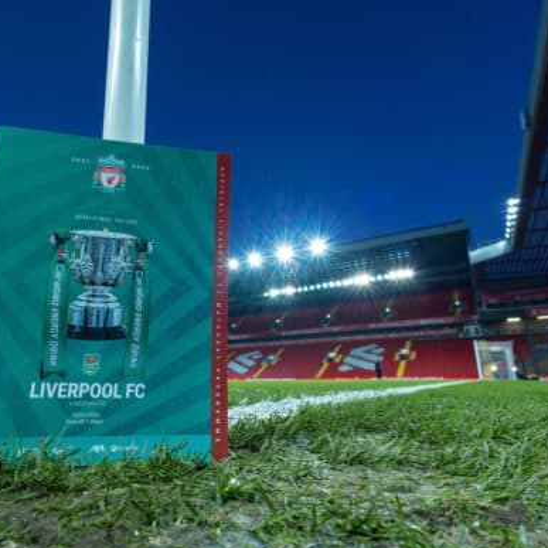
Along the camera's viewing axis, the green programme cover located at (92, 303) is 31cm out.
